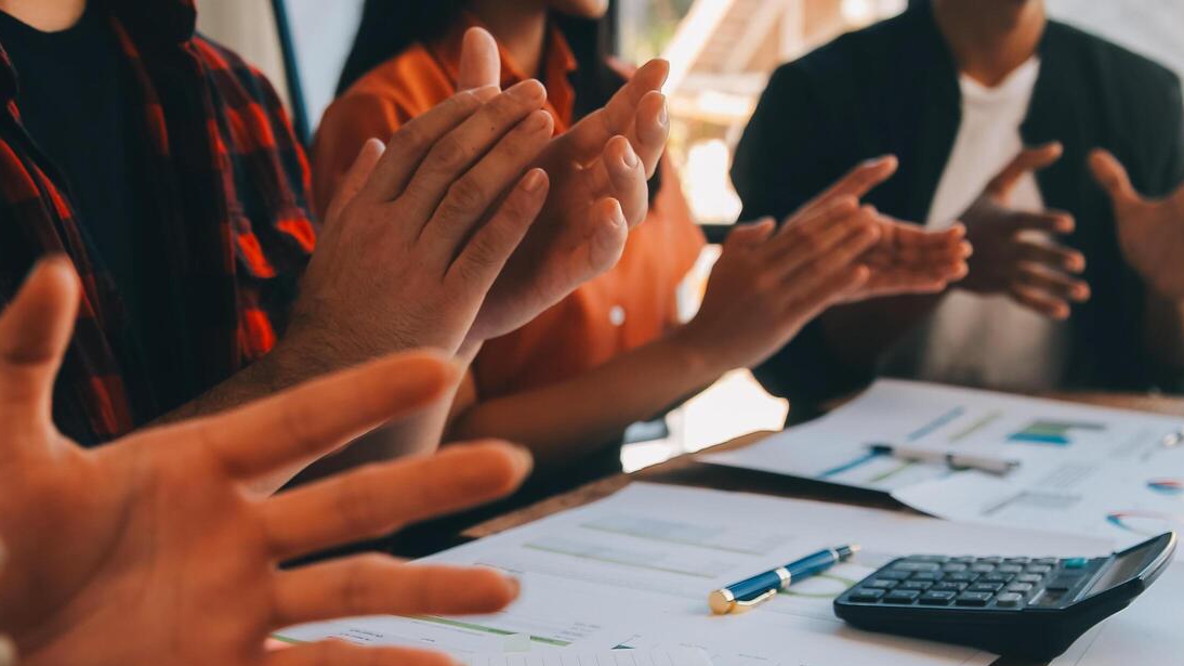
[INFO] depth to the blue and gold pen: 569 mm.
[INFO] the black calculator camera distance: 510 mm.
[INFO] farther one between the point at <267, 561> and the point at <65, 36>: The point at <65, 36>.
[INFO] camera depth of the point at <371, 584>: 342 mm.
